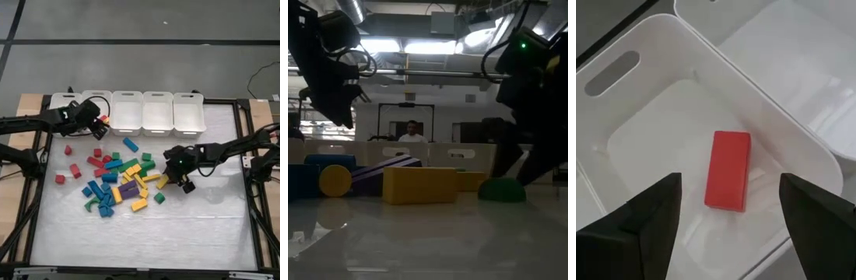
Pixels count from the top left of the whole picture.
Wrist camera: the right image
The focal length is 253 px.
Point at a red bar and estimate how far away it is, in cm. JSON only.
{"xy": [727, 169], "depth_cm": 19.5}
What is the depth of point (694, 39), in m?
0.19
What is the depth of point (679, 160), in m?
0.24
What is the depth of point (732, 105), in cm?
22.8
